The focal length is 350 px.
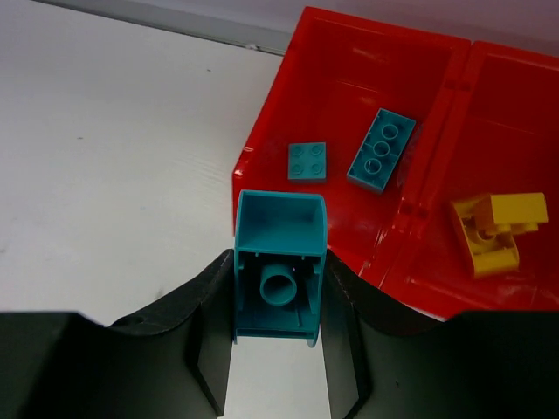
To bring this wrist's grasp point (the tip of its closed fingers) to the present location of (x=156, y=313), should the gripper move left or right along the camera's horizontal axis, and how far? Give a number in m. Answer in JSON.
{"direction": "left", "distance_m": 0.028}

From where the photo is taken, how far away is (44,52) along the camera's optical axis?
39.9 cm

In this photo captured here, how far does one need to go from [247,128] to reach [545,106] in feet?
0.771

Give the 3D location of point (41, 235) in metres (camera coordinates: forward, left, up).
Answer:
(0.352, 0.243, -0.028)

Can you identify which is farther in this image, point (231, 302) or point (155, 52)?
point (155, 52)

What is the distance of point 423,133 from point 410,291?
10.7cm

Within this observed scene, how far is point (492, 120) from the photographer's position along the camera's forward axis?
0.918 ft

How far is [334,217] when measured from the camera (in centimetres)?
29.4

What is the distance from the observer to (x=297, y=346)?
0.927 feet

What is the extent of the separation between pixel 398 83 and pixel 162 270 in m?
0.261

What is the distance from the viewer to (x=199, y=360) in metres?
0.077

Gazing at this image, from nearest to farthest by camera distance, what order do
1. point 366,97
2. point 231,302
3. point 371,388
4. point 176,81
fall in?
1. point 371,388
2. point 231,302
3. point 366,97
4. point 176,81

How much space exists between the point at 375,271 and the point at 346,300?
157mm

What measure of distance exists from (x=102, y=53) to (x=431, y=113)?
1.163 ft

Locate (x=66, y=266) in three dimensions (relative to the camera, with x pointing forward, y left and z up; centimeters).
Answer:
(33.9, 20.9, -5.8)

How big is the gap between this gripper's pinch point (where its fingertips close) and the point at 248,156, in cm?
10.8

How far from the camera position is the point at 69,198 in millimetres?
354

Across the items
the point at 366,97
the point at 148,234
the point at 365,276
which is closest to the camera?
the point at 365,276

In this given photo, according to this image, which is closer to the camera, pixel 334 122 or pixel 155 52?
pixel 334 122

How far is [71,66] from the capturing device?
387 mm

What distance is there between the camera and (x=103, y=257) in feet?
1.092

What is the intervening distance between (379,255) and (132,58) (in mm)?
331

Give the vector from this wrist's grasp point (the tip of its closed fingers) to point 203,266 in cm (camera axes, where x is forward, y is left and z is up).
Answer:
(16.3, 6.6, -3.2)

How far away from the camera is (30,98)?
0.390m

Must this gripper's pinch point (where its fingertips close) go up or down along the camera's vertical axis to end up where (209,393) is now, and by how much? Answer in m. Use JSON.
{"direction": "down", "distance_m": 0.026}

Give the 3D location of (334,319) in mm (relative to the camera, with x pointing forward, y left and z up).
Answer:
(95, -16, -31)

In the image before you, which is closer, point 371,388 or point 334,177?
point 371,388
